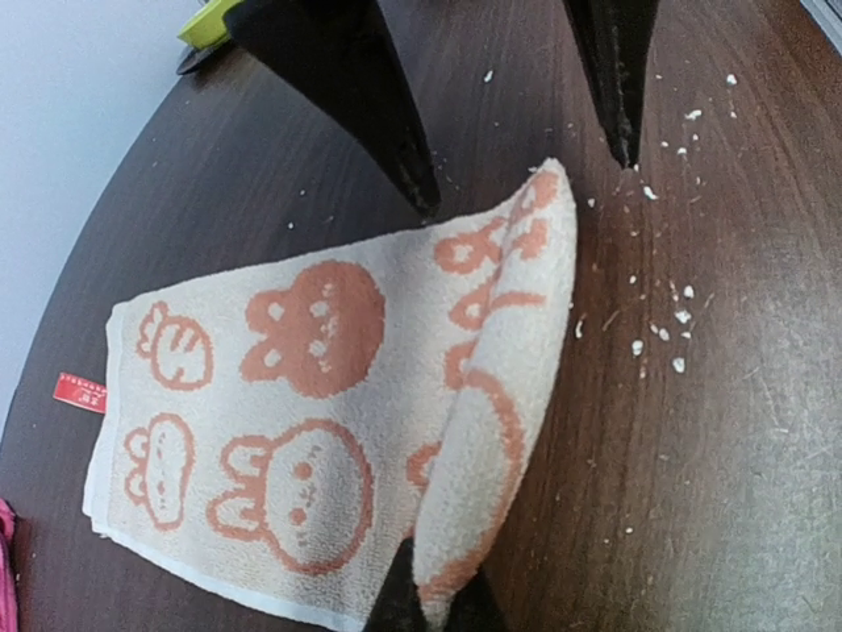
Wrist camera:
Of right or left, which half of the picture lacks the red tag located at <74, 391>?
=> Right
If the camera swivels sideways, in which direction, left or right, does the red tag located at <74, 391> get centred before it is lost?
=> Left
